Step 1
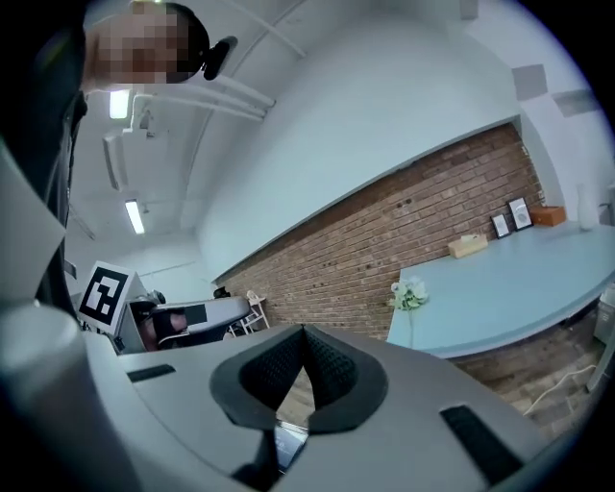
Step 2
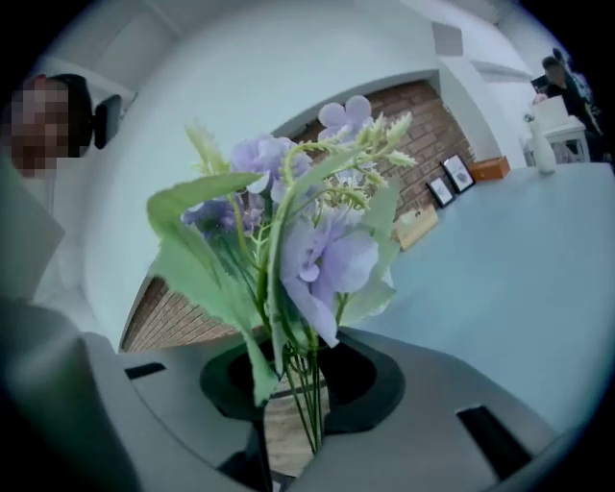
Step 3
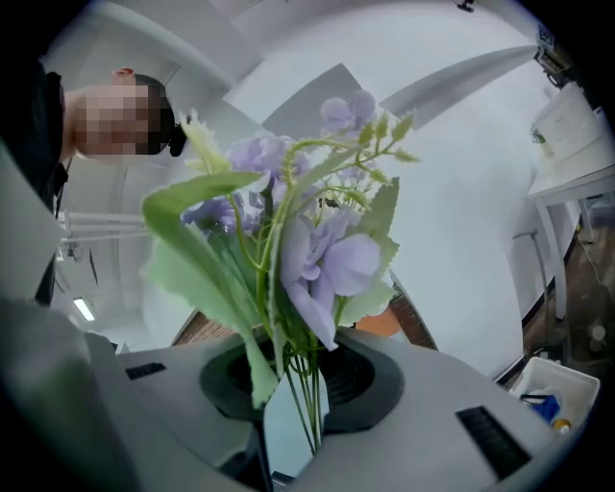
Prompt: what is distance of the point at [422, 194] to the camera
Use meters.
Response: 0.39

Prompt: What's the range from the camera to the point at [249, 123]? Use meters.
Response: 0.69

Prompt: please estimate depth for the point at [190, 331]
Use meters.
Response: 1.42

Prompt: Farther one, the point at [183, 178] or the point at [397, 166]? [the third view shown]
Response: point at [183, 178]

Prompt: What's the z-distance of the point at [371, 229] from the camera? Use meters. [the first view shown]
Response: 1.07

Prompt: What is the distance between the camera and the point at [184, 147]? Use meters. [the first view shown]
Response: 1.48

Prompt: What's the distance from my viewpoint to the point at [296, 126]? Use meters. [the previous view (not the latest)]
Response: 0.50

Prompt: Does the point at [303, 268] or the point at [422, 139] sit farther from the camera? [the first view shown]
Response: point at [303, 268]

